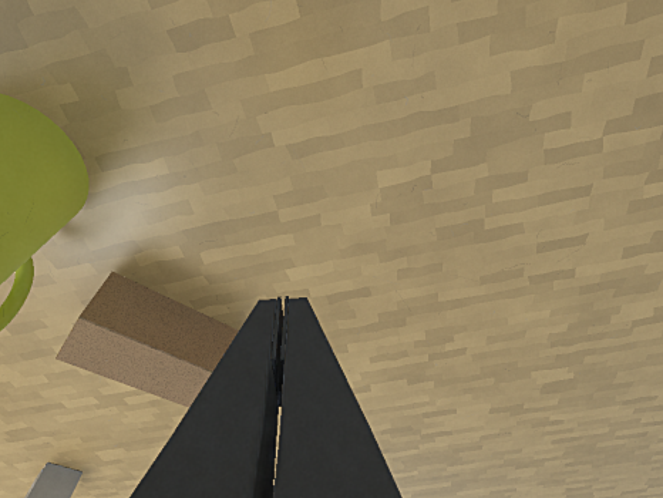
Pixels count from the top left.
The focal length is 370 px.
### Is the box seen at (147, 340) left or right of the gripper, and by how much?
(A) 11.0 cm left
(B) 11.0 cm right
(A)

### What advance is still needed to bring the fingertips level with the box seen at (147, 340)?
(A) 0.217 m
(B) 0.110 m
(B)

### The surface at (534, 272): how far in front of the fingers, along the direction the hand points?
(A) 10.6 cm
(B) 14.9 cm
(B)

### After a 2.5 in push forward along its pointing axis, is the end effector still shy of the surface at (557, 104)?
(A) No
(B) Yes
(B)

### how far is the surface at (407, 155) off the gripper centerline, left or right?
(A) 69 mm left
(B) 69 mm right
(B)

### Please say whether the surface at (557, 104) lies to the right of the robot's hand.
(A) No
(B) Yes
(B)

